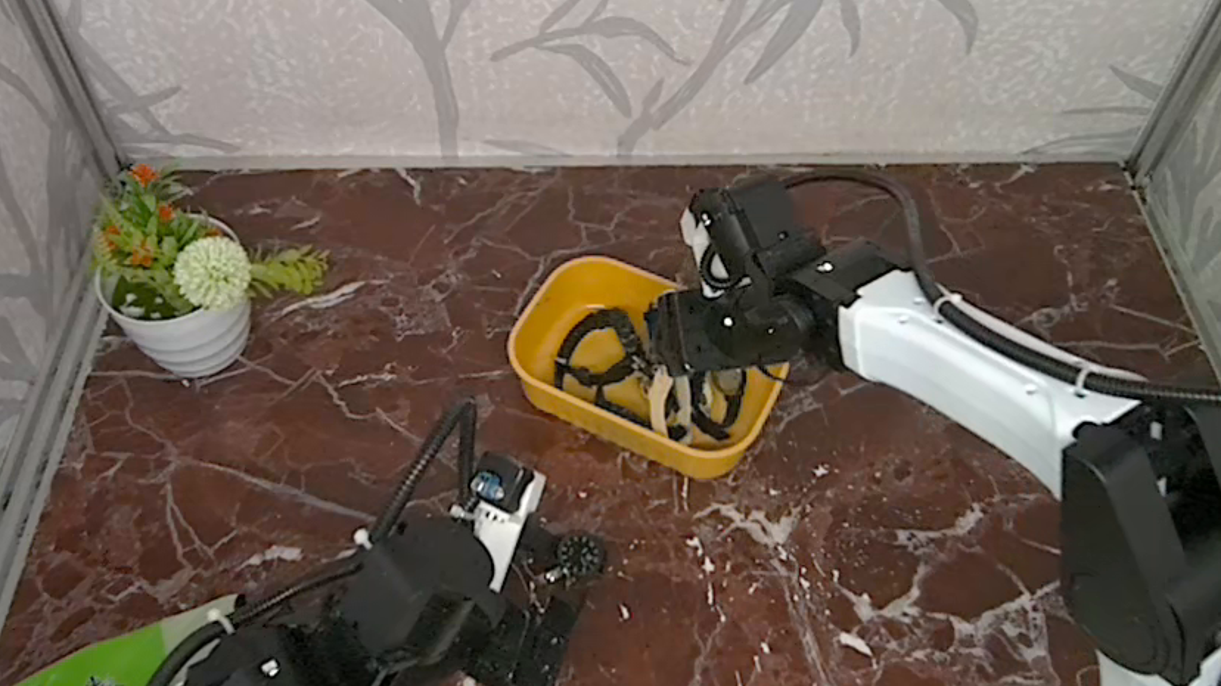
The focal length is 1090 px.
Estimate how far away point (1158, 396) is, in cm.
53.9
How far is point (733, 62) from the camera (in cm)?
117.7
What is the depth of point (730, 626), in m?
0.899
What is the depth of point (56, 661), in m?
0.873
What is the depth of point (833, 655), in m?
0.884
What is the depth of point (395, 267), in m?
1.144
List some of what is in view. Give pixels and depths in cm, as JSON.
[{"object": "potted artificial plant", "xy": [174, 282], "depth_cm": 94.1}]
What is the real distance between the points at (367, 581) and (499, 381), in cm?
46.5
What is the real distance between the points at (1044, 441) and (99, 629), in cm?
75.5
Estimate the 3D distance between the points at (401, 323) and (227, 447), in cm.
20.3
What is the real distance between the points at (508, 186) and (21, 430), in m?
0.552
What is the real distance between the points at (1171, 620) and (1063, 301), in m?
0.650
